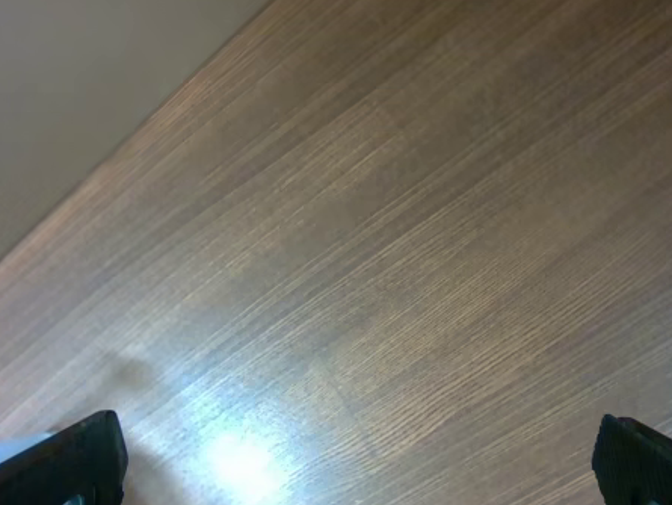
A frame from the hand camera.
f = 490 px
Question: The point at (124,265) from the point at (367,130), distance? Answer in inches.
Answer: About 10.5 inches

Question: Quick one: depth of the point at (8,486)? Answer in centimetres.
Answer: About 6.6 centimetres

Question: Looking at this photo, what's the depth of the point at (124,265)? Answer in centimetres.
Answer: About 48.7 centimetres

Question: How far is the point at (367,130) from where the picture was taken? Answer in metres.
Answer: About 0.416 metres

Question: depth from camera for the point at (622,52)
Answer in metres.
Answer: About 0.353 metres

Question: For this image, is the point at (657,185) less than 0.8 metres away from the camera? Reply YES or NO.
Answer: YES

